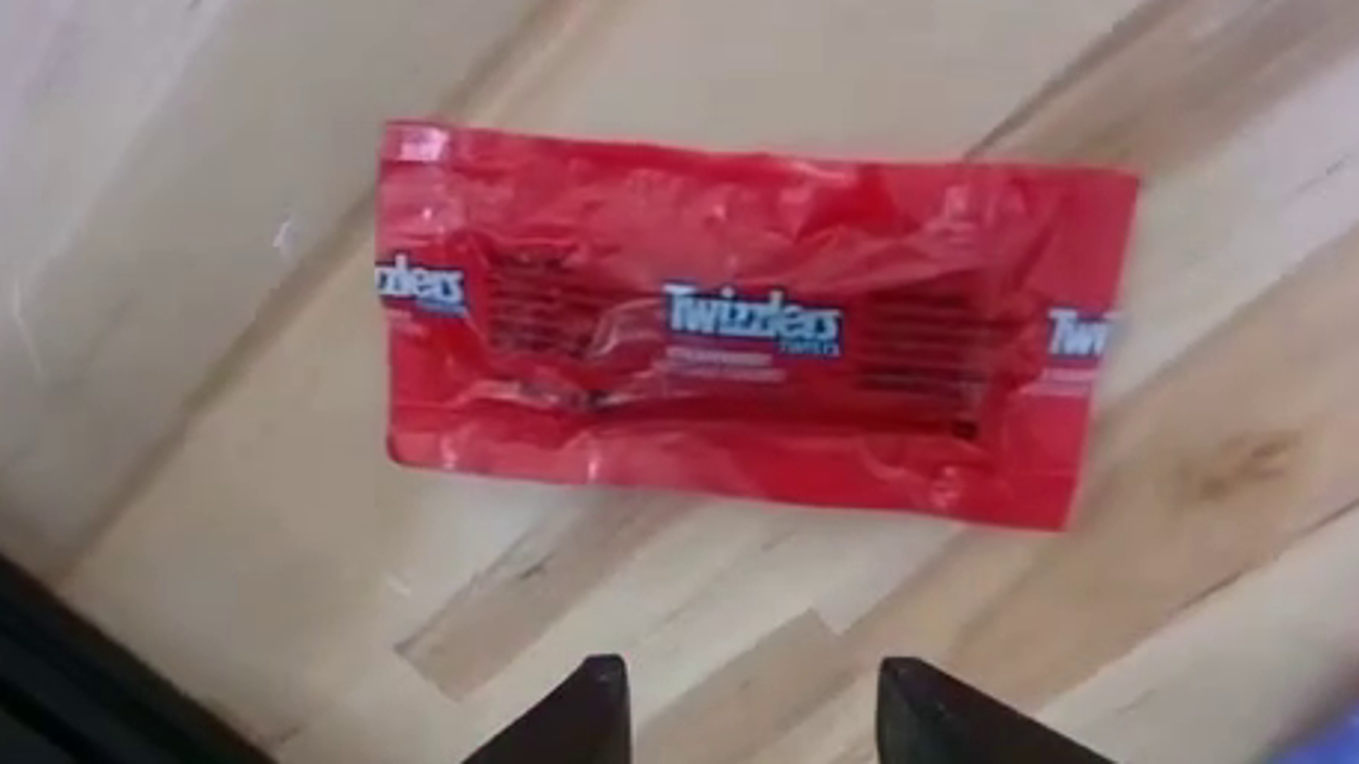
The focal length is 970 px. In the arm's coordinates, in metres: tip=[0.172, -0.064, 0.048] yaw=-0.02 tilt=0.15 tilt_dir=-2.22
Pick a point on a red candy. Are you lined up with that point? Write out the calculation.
Red candy: pixel (750, 325)
Going straight down, the gripper lands at: (762, 499)
Error right in the picture ≈ -0.003 m
Error up in the picture ≈ 0.029 m
Picture right, in the arm's axes = (cos(yaw), sin(yaw)) = (cos(-0.02), sin(-0.02)) = (1.000, -0.020)
Picture up, in the arm's axes = (-sin(yaw), cos(yaw)) = (0.020, 1.000)
Move = error right · picture right + error up · picture up = -0.003 · (1.000, -0.020) + 0.029 · (0.020, 1.000) = (-0.002, 0.029) m
New position = tip + move = (0.172, -0.064) + (-0.002, 0.029) = (0.170, -0.035) m
Distance to move = √((-0.002)² + 0.029²) = 0.029 m
Lined up (within 0.02 m)? 0.029 ≥ 0.02, so no
